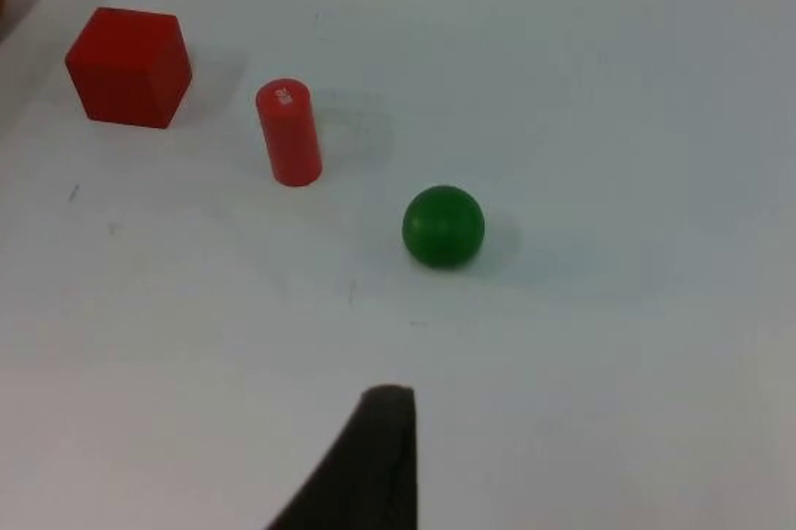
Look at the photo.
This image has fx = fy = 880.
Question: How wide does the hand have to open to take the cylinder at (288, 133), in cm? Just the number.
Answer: 3.0

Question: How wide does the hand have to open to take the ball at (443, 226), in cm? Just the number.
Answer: 4.3

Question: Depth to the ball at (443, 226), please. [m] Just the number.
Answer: 0.451

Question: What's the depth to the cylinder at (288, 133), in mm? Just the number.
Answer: 477

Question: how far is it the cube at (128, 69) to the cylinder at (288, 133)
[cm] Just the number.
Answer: 10.6

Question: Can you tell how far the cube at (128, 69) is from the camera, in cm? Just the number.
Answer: 50.4

